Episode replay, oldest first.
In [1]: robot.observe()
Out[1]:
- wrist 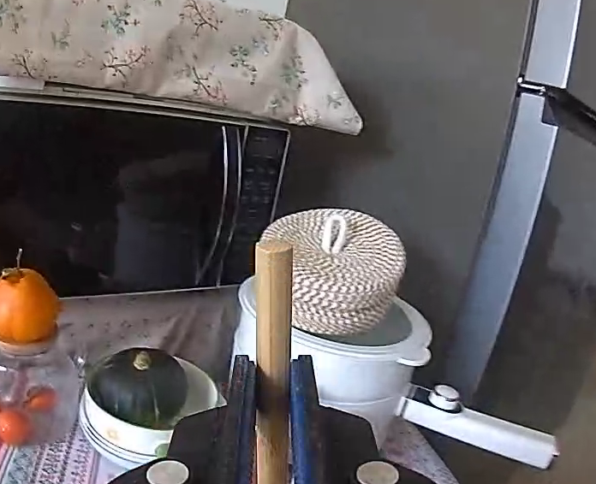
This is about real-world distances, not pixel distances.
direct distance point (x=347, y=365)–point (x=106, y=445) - 10.6 in
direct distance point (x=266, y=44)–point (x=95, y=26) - 9.1 in
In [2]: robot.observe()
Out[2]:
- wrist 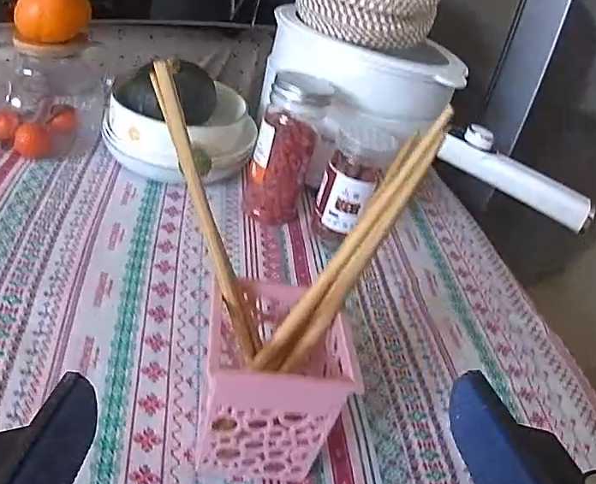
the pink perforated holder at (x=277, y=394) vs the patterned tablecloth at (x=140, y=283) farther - the patterned tablecloth
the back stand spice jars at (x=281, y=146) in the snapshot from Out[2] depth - 19.3 in
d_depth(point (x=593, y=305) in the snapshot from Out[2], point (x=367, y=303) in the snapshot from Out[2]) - 29.2 in
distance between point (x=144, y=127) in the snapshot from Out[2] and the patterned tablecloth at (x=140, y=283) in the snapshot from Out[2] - 6.5 in
